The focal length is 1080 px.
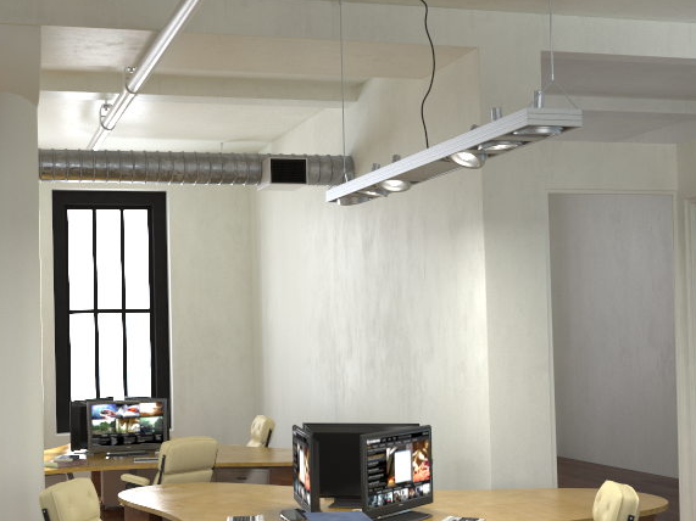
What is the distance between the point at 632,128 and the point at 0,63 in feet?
29.6

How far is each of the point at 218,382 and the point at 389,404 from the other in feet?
16.2

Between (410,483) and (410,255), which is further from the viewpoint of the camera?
(410,255)

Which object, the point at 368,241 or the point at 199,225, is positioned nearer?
the point at 368,241

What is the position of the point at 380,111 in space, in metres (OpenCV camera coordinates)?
(0.30, -1.44, 10.68)

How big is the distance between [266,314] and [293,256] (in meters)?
1.42

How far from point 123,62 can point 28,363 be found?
2.62 meters

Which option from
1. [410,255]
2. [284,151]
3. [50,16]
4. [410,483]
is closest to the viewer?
[410,483]

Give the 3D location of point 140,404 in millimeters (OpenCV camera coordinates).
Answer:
(-2062, 1436, 10557)

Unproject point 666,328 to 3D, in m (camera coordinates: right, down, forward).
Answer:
(4.00, 0.87, 14.15)

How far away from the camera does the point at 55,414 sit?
1404 cm

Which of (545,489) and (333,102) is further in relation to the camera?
(333,102)

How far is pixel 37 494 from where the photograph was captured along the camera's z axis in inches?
302

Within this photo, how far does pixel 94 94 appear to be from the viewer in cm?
1042

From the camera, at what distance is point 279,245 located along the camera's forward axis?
13.9 m

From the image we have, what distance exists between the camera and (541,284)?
28.9ft

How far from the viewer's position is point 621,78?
37.5 feet

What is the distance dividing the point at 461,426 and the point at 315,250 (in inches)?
159

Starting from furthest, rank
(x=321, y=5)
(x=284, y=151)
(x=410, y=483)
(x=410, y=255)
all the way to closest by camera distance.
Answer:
1. (x=284, y=151)
2. (x=410, y=255)
3. (x=321, y=5)
4. (x=410, y=483)

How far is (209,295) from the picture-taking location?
48.9 ft

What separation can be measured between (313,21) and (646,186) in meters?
3.10

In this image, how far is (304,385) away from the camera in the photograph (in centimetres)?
1293

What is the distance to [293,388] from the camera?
43.7ft
